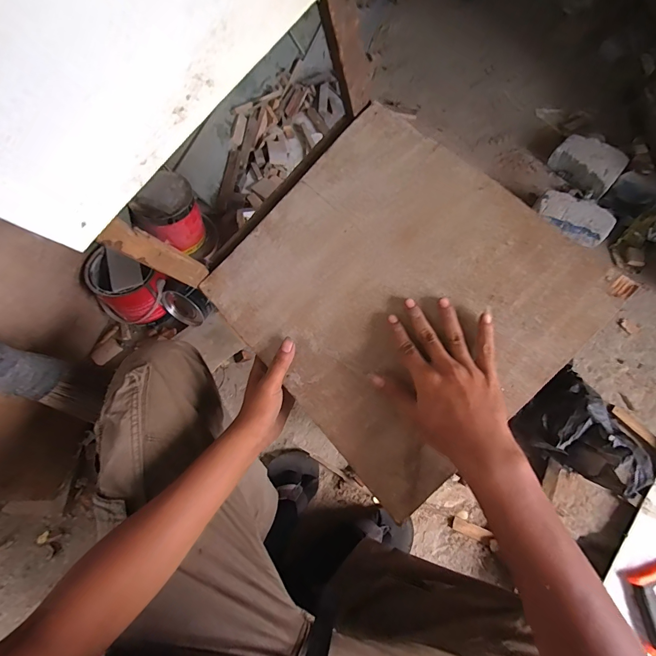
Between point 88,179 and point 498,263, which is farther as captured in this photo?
point 498,263

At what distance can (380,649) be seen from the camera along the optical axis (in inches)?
16.11

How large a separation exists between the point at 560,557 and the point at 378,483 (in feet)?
0.550

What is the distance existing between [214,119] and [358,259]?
0.889 meters

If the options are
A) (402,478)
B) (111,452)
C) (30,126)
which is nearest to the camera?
(30,126)

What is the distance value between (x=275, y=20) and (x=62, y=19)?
0.517 feet

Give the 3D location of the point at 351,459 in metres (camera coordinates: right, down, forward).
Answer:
(0.026, 0.146, 0.399)

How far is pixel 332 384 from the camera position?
419mm

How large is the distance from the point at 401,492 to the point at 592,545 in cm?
62.0

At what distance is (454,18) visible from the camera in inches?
62.67

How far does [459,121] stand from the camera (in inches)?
49.89

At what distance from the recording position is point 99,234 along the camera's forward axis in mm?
325

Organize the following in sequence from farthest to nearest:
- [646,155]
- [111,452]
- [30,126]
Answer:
[646,155] → [111,452] → [30,126]

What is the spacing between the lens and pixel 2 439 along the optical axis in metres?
0.607

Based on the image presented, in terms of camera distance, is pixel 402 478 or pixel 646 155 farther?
pixel 646 155

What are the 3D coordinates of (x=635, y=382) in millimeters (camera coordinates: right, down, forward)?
(741, 131, 864)

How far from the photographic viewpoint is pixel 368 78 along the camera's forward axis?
1.341 meters

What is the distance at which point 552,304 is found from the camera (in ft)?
1.226

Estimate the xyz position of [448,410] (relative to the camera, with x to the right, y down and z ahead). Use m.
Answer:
(0.111, 0.076, 0.332)

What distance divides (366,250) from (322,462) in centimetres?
50.6

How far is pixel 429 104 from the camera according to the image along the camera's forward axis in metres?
1.304

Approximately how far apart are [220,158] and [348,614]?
113.1cm

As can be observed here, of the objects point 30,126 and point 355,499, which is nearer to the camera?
point 30,126
